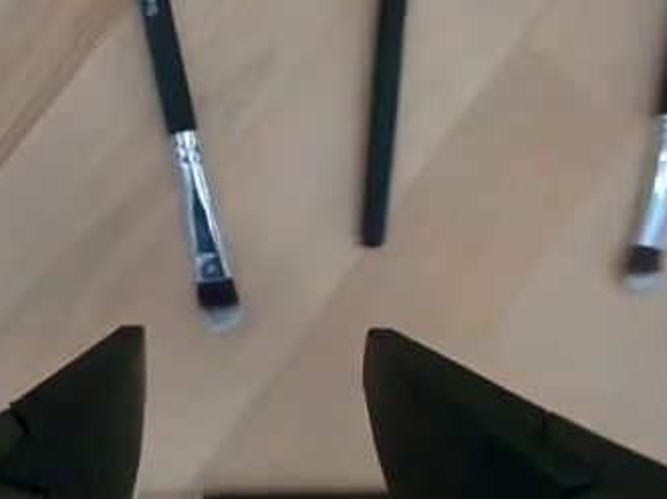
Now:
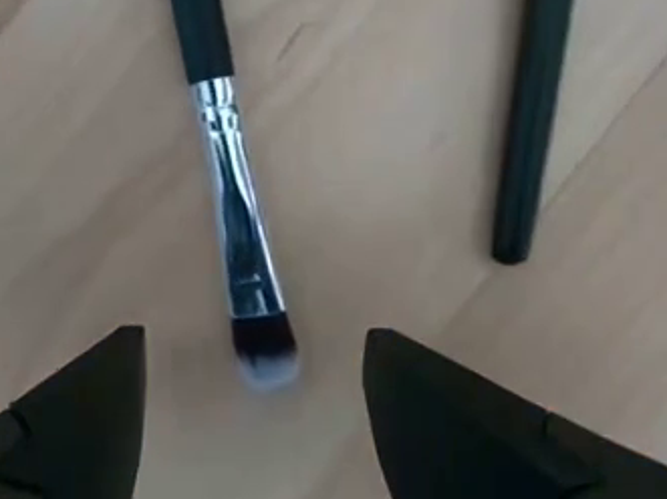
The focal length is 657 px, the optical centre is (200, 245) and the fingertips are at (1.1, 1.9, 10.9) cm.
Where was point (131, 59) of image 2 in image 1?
[131, 119]
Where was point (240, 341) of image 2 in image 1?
[202, 299]
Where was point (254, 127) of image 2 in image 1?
[209, 163]
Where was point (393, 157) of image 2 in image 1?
[296, 181]
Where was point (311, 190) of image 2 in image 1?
[243, 203]
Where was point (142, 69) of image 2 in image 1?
[138, 126]
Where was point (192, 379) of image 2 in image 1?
[168, 327]
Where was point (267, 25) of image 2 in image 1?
[214, 100]
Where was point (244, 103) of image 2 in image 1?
[203, 147]
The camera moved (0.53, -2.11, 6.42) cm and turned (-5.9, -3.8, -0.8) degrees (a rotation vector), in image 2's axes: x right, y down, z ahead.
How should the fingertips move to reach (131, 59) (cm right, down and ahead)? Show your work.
In image 1: (131, 119)
Lens distortion: small
Without the rotation = (131, 119) rotated by (5.9, 3.8, 0.8) degrees = (176, 47)
Parallax in x = 176 - 131 = 45 px
Pixels from centre = 176 - 200 = -24 px
Depth = (focal length · move right - pixels from centre · move ahead) / parallax = (657 · 0.53 - (-24) · 6.42) / 45 = (348.21 - (-154.08)) / 45 = 502.29 / 45 = 11.2 cm
Right of the camera = (x - centre x) · depth / focal length = (131 - 200) · 11.2 / 657 = -1.2 cm
Down from the camera = (y - centre y) · depth / focal length = (59 - 245) · 11.2 / 657 = -3.2 cm
Offset = (right, down, depth) - fingertips = (-1.2, -3.2, 11.2) - (1.1, 1.9, 10.9) = (-2.3, -5.1, 0.3) cm
Would closing now pinch that exact spot? no
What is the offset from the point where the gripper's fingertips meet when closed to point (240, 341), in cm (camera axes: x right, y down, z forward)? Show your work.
In image 1: (202, 299)
Lens distortion: small
Without the rotation = (202, 299) rotated by (5.9, 3.8, 0.8) degrees = (245, 232)
Parallax in y = 232 - 341 = -109 px
Pixels from centre = 232 - 245 = -13 px
Depth = (focal length · move down - pixels from centre · move ahead) / parallax = (657 · (-2.11) - (-13) · 6.42) / (-109) = (-1386.27 - (-83.46)) / (-109) = -1302.81 / (-109) = 12.0 cm
Right of the camera = (x - centre x) · depth / focal length = (240 - 200) · 12.0 / 657 = 0.7 cm
Down from the camera = (y - centre y) · depth / focal length = (341 - 245) · 12.0 / 657 = 1.8 cm
Offset = (right, down, depth) - fingertips = (0.7, 1.8, 12.0) - (1.1, 1.9, 10.9) = (-0.4, -0.1, 1.1) cm
Would closing now pinch that exact spot? maybe
